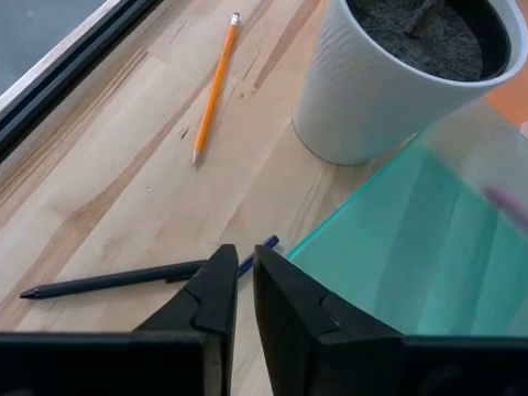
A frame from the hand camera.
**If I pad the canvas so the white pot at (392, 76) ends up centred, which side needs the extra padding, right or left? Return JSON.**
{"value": "right"}

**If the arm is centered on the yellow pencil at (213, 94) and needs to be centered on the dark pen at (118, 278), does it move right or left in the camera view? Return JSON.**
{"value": "left"}

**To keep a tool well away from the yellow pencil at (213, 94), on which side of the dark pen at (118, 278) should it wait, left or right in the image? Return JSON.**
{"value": "left"}

